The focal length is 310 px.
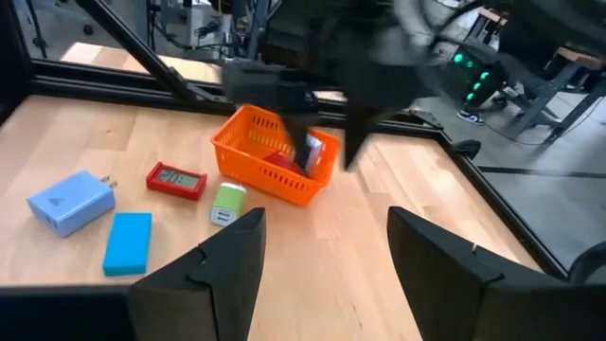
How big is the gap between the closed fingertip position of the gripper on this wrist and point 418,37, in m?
0.16

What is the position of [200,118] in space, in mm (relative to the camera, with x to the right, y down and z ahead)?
(-161, -78, 489)

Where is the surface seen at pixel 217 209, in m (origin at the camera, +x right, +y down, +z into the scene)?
(-0.095, 0.047, 0.348)

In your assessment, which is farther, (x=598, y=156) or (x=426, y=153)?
(x=598, y=156)

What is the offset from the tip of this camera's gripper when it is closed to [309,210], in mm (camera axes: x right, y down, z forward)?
(-1, 37, 294)

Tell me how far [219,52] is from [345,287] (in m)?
2.14

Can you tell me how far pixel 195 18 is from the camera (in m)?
2.60

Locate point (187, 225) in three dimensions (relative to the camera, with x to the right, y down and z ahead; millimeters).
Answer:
(-125, 64, 338)

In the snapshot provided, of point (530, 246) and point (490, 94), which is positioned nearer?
point (530, 246)

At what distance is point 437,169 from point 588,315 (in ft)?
1.87

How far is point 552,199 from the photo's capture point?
229.5 centimetres

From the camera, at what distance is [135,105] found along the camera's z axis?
1.540 feet

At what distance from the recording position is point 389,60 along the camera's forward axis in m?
0.20

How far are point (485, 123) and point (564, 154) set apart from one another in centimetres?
80.3

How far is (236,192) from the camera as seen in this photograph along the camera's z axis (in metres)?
0.36

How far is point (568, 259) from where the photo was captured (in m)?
1.82

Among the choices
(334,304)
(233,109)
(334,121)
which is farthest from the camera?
(334,121)

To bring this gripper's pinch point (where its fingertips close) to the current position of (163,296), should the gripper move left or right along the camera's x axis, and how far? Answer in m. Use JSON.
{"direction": "left", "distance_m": 0.029}

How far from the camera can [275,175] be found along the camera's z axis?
1.270 feet

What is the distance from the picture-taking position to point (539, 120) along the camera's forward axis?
293.1 cm

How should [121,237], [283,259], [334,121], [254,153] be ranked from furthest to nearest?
1. [334,121]
2. [254,153]
3. [283,259]
4. [121,237]

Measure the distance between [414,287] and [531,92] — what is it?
362.7cm

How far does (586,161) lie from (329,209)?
3784mm

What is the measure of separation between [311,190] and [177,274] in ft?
1.06

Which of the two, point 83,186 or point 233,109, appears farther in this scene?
point 233,109

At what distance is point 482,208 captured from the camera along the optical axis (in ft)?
1.68

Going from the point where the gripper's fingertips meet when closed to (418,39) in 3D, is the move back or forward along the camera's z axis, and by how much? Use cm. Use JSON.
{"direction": "forward", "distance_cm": 10.0}
